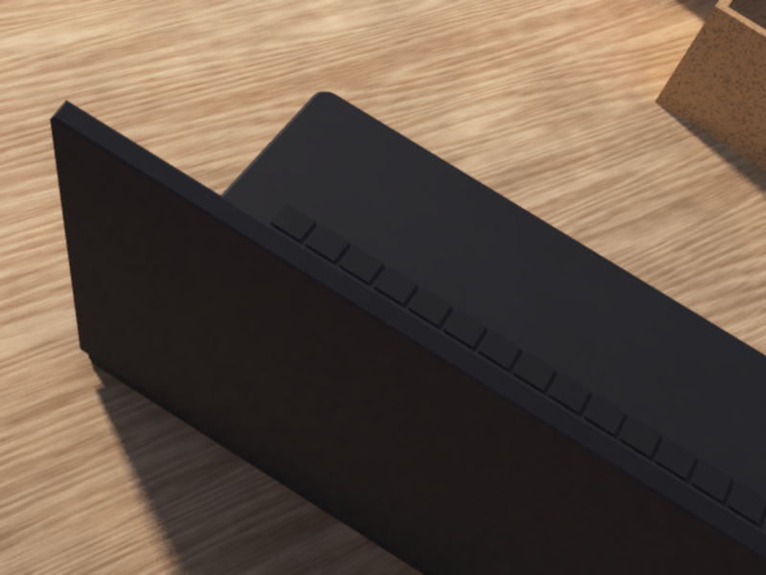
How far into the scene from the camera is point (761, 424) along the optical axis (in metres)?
0.685

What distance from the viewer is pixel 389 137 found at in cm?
72.9

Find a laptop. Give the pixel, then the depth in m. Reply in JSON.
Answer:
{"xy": [401, 383], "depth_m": 0.435}

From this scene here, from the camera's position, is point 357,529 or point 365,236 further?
point 365,236

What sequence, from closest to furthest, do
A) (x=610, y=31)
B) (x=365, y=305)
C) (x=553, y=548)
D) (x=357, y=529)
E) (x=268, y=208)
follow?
(x=365, y=305)
(x=553, y=548)
(x=357, y=529)
(x=268, y=208)
(x=610, y=31)

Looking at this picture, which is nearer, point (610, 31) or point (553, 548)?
point (553, 548)

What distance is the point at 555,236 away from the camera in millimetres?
722

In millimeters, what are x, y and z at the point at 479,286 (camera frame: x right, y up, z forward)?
(46, 1, 684)

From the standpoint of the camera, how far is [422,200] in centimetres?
70.8

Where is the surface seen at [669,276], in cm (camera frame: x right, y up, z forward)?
(15.1, 0.6, 74.8)

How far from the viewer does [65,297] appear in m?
0.619

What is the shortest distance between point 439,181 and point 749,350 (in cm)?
17.7

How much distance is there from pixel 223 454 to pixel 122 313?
0.095 metres

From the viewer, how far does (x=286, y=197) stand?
2.233 ft

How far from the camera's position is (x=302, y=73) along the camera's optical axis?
2.485ft

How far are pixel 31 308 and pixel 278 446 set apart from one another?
0.440 feet

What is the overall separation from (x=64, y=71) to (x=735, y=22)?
0.364 m

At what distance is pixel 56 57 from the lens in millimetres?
708
